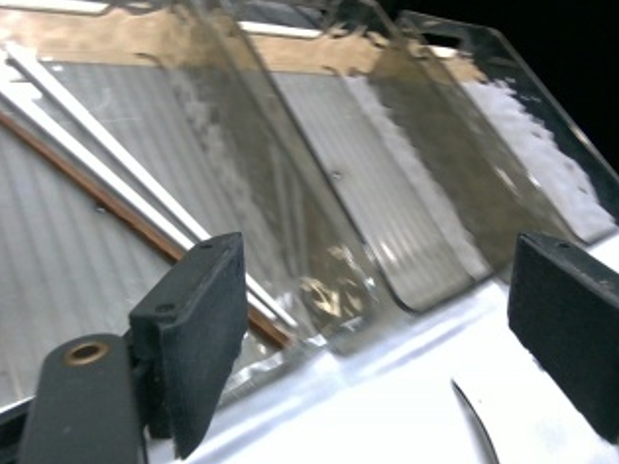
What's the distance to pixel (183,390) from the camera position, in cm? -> About 7.0 cm.
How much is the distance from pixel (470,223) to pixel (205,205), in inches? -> Approximately 8.1 in.
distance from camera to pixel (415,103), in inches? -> Roughly 14.6 in.
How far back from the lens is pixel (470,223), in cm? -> Pixel (470,223) sits about 33.6 cm away.
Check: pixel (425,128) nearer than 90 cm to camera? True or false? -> True
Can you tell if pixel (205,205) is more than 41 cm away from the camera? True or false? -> False
